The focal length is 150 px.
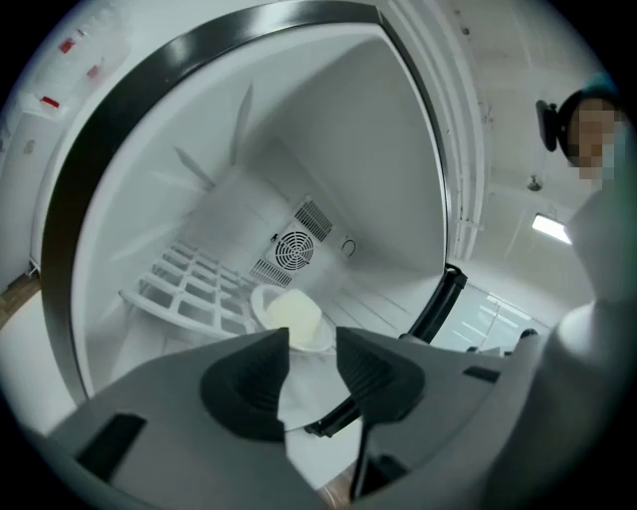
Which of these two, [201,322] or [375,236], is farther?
[375,236]

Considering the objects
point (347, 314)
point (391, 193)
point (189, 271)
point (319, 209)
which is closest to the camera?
point (189, 271)

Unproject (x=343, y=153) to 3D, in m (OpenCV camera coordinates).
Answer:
(0.033, -0.128, 0.169)

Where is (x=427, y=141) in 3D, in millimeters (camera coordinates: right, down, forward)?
(96, -98, 95)

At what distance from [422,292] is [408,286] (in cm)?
3.2

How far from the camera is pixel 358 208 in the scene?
270 millimetres

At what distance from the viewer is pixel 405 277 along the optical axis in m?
0.299

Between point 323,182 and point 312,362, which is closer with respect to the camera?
point 323,182

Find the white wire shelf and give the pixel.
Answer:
(183, 290)

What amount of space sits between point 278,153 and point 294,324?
0.257 m

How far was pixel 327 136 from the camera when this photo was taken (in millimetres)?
155

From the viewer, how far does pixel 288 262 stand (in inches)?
11.45

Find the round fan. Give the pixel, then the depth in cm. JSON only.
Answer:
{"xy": [296, 247], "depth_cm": 28.6}

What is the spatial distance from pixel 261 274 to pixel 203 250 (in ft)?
0.367

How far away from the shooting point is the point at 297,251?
0.289m

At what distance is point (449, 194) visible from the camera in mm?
140

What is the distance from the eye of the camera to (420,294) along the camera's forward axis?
0.863 ft

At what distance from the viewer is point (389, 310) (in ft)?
0.936

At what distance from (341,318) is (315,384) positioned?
169 millimetres
